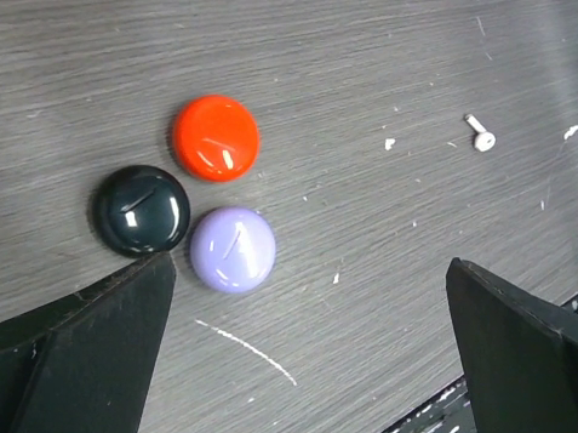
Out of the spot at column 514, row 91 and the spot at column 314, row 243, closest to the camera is the spot at column 314, row 243.
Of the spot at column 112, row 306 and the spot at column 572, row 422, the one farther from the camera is the spot at column 112, row 306.
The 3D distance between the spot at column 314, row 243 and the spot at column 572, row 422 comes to 23.8 centimeters.
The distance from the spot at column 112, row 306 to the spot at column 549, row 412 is 9.0 centimeters.
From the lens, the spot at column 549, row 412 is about 8.3 centimeters away.
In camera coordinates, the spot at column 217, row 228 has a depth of 26.1 centimeters.
